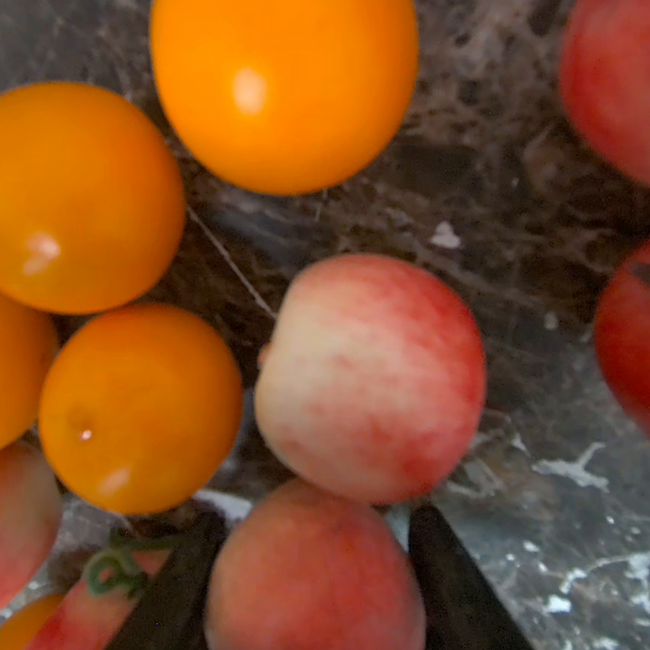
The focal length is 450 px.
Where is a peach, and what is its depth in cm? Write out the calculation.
Location: (371, 379)
Endpoints: (271, 339), (478, 419)
Size in the image = sqrt((478 - 271)**2 + (419 - 339)**2) = 222 px
Real size ~ 2.9 cm
Depth = focal length * real size / size in the image = 450 * 2.9 / 222 = 5.9 cm
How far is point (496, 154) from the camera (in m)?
0.074
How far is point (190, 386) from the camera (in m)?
0.070
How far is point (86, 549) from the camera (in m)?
0.120
